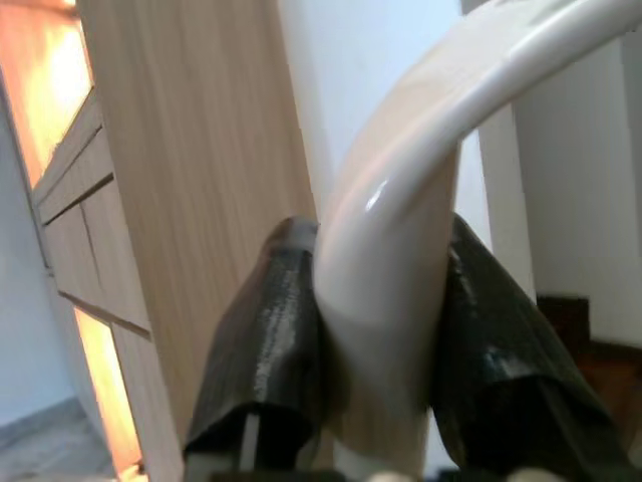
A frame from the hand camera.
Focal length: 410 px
Say how far point 270,38 is from point 316,142. [m] A rough figure will do. 0.26 m
What is the depth value of point 224,210, in m? A rough figure will do. 0.88 m
What is the direct line distance between point 159,73 and point 253,62, in m? A rough figure will do. 0.21 m
So how far away from us is point 316,142 in this picture, in m? A rough figure will do. 0.94 m
Depth estimate for point 287,90, please. [m] A rough figure will do. 0.97 m
Distance of point 129,157 from the lens, in m? A rough figure will do. 0.78 m
How far is point 159,73 from me, looking through this camera, in m? A rough figure will do. 0.81 m
